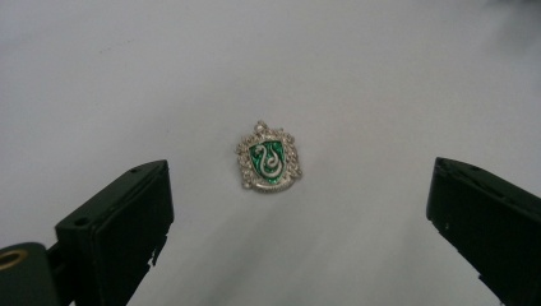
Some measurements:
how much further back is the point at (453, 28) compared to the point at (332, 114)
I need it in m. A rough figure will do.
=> 0.05 m
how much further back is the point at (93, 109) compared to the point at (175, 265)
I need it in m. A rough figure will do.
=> 0.04 m
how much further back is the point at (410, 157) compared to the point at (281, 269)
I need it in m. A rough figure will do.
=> 0.03 m
